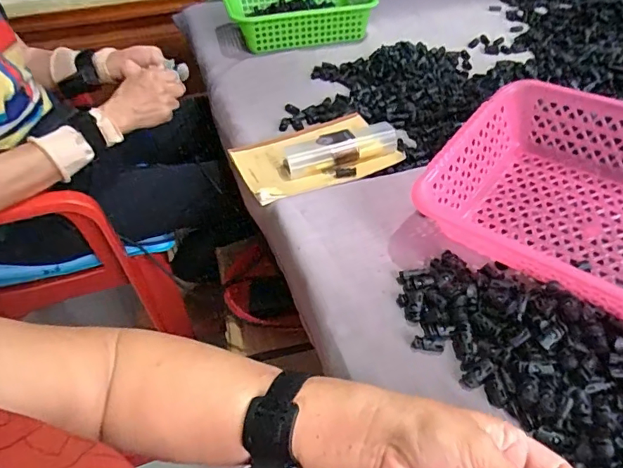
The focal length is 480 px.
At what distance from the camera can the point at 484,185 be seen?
21.58 inches

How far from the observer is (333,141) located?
65.1cm

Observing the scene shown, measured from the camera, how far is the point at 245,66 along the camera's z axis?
969mm

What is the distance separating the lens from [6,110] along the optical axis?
737mm

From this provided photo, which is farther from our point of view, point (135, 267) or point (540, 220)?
point (135, 267)

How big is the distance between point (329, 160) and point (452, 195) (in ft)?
0.630

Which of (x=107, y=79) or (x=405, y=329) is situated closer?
(x=405, y=329)

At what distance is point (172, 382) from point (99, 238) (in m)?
0.526

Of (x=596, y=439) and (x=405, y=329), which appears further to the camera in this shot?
(x=405, y=329)

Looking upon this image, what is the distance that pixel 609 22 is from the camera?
0.876m

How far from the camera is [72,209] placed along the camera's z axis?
0.716m

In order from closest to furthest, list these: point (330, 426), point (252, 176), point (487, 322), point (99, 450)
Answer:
point (99, 450) → point (330, 426) → point (487, 322) → point (252, 176)

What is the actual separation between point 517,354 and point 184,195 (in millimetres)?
641

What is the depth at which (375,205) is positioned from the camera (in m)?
0.577

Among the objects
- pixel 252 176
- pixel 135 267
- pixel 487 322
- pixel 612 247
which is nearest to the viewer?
pixel 487 322

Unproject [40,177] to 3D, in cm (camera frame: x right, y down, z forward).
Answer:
(-36.4, -7.5, 67.9)

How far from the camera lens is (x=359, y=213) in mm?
565

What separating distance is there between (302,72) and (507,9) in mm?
573

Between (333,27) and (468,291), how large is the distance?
739 mm

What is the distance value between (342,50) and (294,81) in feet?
0.668

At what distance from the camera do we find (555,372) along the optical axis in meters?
0.375

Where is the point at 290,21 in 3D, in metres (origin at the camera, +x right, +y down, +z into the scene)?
(-0.040, -0.414, 0.959)

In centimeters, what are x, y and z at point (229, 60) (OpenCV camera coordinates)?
(-16.2, -34.8, 99.3)
